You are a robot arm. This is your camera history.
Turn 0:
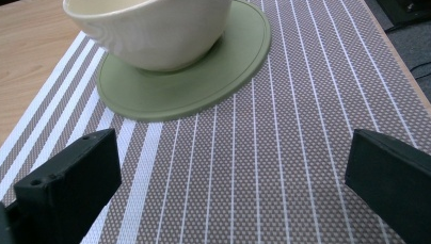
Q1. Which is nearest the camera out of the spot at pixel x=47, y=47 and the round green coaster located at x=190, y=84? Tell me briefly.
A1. Pretty sure it's the round green coaster located at x=190, y=84.

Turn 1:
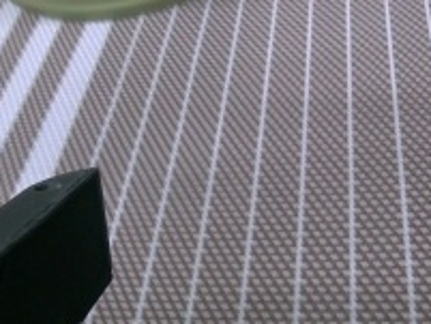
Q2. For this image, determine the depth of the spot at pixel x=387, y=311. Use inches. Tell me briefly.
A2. Depth: 3.8 in.

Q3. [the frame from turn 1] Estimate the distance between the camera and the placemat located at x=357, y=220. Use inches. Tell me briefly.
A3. Estimated at 4.4 in.

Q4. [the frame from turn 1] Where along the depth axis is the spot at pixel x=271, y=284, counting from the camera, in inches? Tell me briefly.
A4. That's 4.3 in.

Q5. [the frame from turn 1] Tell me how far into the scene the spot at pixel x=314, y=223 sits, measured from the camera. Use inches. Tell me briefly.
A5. 4.5 in from the camera.

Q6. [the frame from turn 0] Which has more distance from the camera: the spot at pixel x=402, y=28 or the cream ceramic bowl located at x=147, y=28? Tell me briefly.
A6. Probably the spot at pixel x=402, y=28.

